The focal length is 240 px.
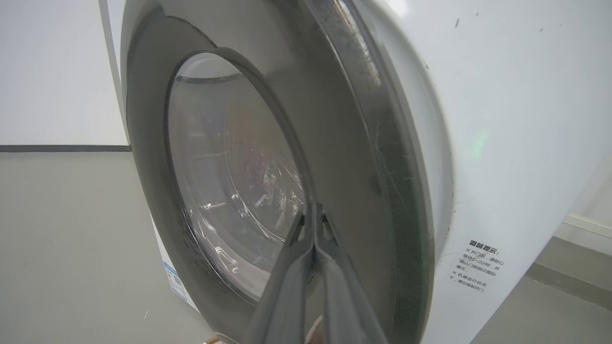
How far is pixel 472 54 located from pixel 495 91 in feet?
0.110

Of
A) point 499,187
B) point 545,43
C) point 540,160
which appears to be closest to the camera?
point 545,43

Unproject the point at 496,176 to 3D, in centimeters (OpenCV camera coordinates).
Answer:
(16.1, -1.3, 19.2)

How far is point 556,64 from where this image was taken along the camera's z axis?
0.137 metres

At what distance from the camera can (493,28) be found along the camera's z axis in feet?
0.508

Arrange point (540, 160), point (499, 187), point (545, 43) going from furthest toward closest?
1. point (499, 187)
2. point (540, 160)
3. point (545, 43)

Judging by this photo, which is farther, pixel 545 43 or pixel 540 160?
pixel 540 160

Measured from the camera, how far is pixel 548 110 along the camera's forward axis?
0.151 m

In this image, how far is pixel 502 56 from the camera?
0.159 m

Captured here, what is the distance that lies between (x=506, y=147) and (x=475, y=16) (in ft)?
0.327

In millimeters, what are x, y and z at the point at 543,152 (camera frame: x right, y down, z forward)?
(174, -28, 162)

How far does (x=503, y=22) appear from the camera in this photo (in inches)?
5.83

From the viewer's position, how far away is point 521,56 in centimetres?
15.0

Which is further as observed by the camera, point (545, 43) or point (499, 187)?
point (499, 187)

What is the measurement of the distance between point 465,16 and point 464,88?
50 mm

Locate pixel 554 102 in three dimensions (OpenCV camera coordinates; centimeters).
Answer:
(16.6, -5.9, 14.6)

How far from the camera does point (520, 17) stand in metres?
0.140

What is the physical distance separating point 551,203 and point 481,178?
49 mm

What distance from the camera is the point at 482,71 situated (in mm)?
173

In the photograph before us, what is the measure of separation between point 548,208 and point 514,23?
0.438 feet

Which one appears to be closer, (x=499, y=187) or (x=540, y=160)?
(x=540, y=160)

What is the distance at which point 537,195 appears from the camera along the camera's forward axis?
17.3cm
